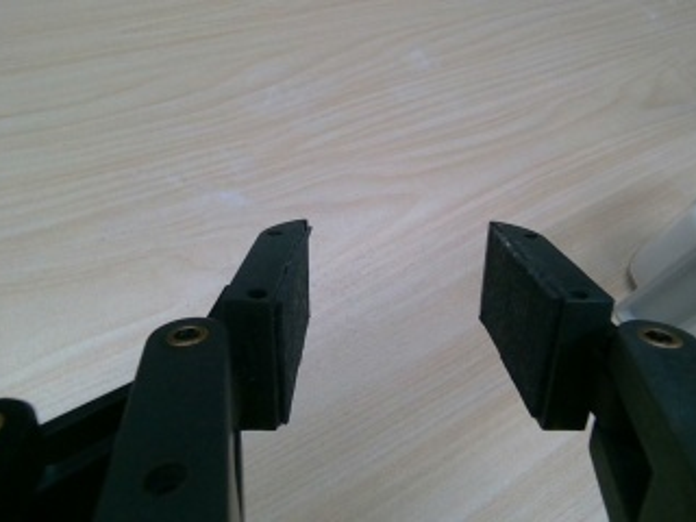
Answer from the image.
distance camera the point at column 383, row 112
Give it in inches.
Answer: about 11.0 inches
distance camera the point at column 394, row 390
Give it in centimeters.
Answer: about 18.8 centimeters
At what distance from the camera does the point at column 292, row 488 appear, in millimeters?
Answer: about 164 millimeters
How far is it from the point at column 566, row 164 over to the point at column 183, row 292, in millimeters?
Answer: about 224 millimeters
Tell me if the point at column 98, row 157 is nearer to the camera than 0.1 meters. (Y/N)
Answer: N
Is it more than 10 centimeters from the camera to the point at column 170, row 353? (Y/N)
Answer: N
